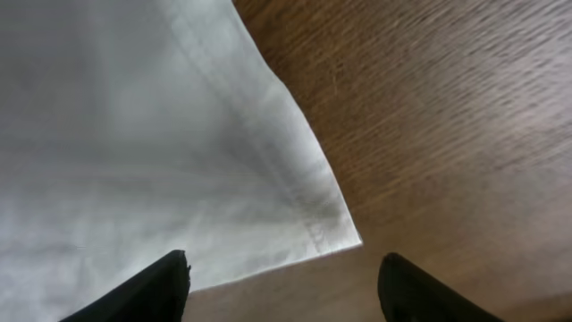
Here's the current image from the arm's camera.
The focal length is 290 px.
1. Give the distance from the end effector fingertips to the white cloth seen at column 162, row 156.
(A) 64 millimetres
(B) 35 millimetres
A
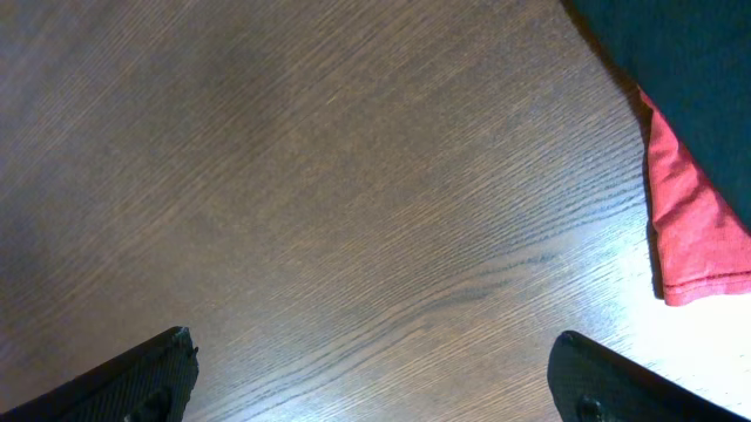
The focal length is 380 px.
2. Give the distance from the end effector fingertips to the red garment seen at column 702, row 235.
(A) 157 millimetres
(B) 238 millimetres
B
